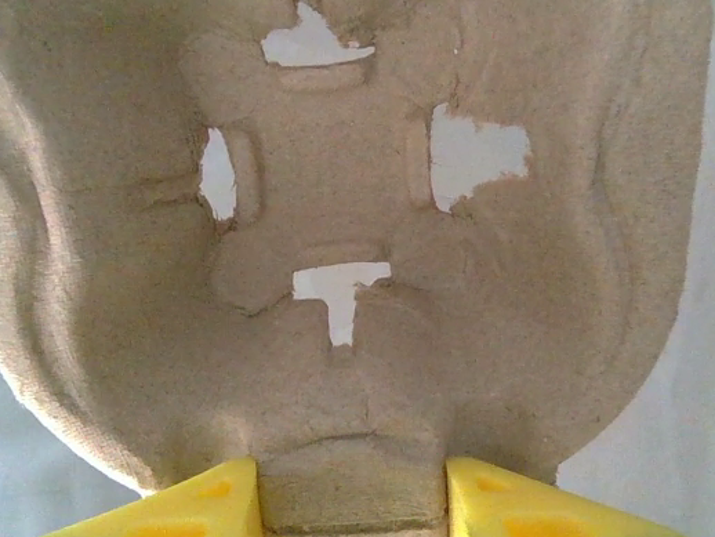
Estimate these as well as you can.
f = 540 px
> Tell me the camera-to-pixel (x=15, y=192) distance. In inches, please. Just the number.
3.0
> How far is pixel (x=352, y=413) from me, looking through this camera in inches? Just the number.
3.6
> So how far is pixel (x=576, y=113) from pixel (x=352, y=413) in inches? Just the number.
2.3
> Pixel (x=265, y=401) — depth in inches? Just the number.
3.7
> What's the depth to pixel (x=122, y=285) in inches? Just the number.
3.5
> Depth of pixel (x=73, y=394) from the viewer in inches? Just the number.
3.3
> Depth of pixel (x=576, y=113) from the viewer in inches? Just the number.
3.2
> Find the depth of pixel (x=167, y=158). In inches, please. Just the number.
3.8
